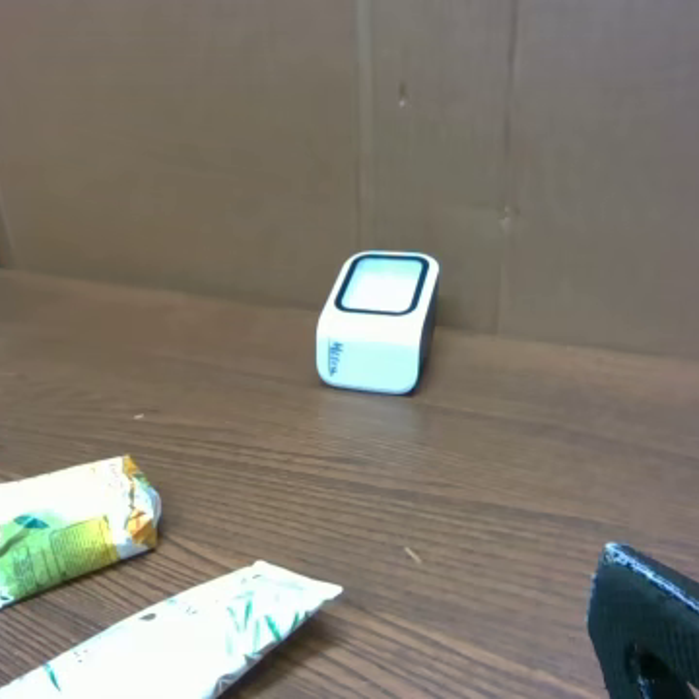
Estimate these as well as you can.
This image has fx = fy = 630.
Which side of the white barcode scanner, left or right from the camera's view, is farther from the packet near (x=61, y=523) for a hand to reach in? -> right
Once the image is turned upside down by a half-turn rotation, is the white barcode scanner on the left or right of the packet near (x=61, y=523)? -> left
